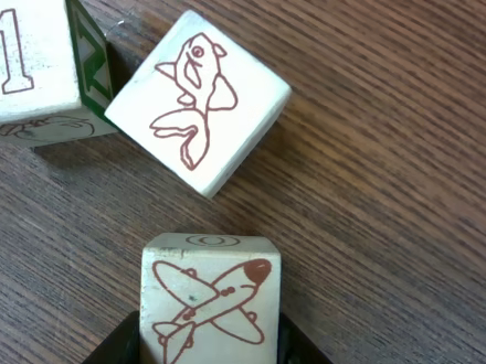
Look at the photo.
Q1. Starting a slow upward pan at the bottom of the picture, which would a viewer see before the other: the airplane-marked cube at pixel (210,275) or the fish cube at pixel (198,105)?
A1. the airplane-marked cube

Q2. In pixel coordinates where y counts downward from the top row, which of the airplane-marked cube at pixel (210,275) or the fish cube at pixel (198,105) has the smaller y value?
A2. the fish cube

